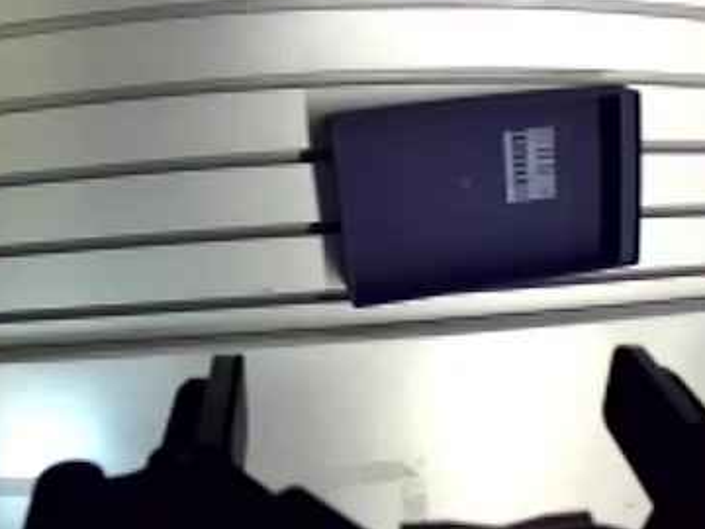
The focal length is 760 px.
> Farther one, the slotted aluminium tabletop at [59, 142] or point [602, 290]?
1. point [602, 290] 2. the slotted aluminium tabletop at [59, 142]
1. point [602, 290]
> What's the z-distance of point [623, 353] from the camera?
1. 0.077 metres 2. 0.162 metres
2. 0.162 metres
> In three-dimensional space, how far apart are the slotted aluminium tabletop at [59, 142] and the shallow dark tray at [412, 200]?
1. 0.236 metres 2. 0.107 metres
1. 0.236 metres
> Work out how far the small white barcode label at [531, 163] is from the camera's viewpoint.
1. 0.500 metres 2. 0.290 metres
1. 0.500 metres
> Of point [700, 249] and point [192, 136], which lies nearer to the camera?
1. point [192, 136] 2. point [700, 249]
1. point [192, 136]
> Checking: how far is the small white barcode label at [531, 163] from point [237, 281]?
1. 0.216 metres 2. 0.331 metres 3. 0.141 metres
1. 0.216 metres
